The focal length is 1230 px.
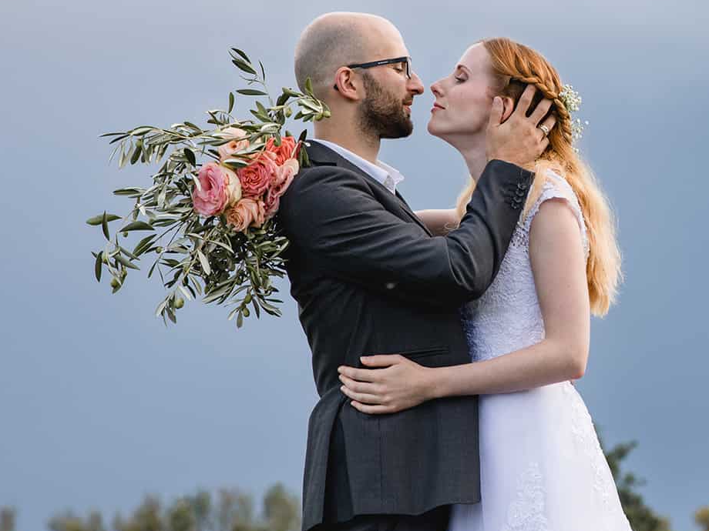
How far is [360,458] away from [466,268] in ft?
2.06

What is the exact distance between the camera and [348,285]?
3706 mm

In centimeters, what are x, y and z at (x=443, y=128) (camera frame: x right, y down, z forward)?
(30, -46, 413)

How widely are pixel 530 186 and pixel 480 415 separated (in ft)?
2.35

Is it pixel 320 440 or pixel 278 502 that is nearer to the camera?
pixel 320 440

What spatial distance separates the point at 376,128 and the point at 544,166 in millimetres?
568

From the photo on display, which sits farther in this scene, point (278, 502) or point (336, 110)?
point (278, 502)

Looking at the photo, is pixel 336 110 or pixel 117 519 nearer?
pixel 336 110

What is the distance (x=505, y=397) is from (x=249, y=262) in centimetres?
87

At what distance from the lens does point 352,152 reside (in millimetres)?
3991

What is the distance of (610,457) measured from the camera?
155ft

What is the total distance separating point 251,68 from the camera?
12.5 ft

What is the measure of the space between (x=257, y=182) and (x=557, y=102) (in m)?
1.10

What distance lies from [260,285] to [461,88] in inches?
37.9

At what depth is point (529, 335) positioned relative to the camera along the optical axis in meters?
3.76

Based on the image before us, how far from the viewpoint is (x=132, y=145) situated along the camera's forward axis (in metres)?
3.75

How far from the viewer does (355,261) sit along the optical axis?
11.8 ft

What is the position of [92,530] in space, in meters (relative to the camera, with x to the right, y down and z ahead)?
(-7.51, 7.62, 35.74)

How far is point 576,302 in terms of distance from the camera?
371 cm

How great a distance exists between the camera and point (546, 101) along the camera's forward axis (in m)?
4.01

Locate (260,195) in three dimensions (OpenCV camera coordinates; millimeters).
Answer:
(-275, -205, 3645)
